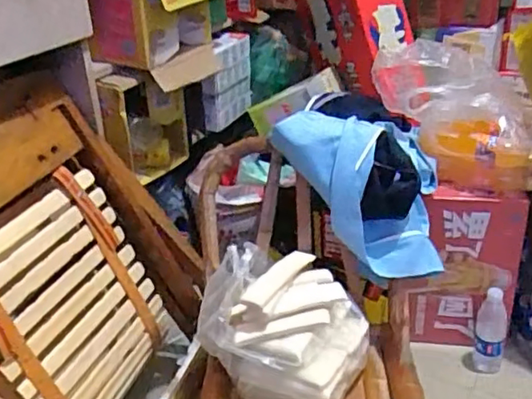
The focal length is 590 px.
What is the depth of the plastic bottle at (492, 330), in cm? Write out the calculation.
Edges: (496, 287), (484, 374)
Actual size ~ 19.4 cm
Size in the image = sqrt((496 - 484)**2 + (374 - 287)**2) = 88 px
Depth = focal length * actual size / size in the image = 590 * 19.4 / 88 = 130.1 cm
